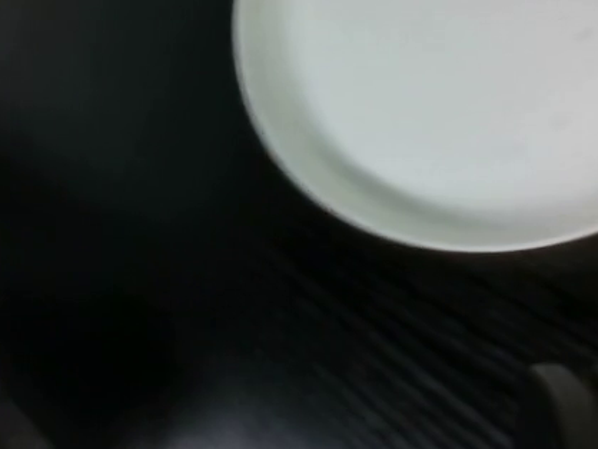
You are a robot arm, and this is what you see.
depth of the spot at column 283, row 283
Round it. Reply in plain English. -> Somewhere near 33 centimeters.
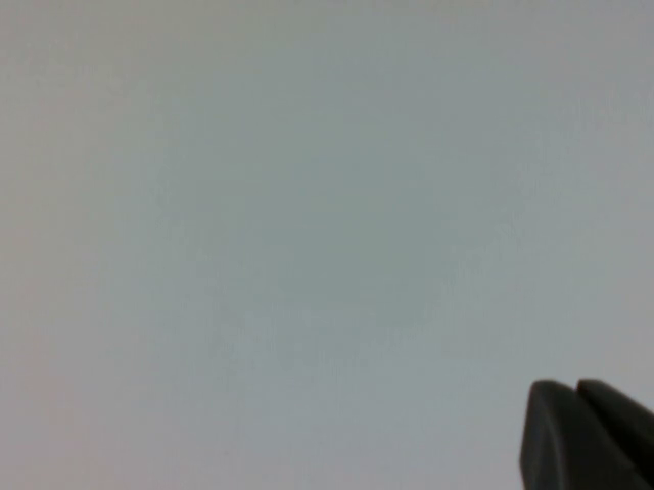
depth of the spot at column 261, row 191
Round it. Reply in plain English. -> Somewhere near 38 centimeters.
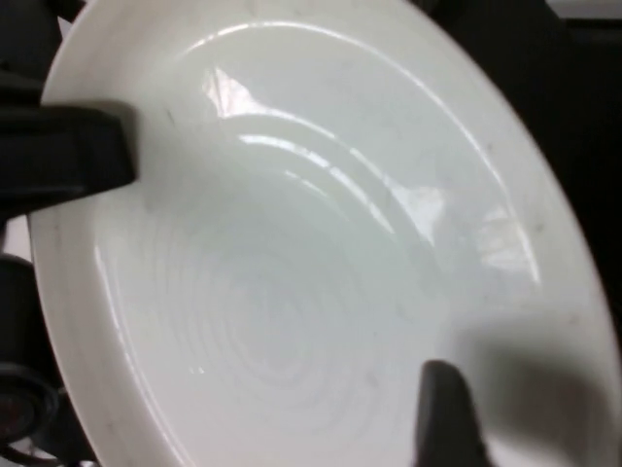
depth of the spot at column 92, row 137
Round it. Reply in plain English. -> Somewhere near 22 centimeters.
